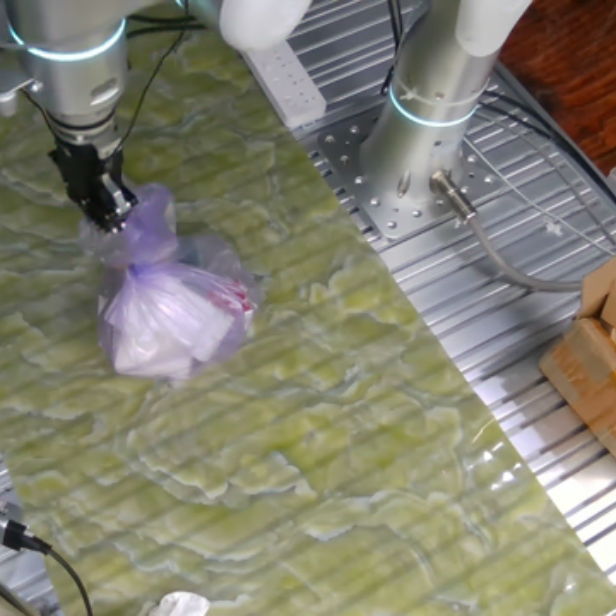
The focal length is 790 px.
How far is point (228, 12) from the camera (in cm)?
62.0
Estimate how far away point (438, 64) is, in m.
0.989
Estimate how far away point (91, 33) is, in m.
0.659
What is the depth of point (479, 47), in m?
0.955
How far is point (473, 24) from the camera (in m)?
0.910
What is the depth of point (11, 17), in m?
0.665
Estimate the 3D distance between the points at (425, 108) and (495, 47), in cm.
12.0
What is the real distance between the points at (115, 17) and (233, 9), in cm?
11.6
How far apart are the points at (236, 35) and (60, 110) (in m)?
0.193
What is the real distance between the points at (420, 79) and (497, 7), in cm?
14.9
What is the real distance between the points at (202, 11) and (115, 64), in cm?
10.9
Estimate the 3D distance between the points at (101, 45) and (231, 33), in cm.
12.0
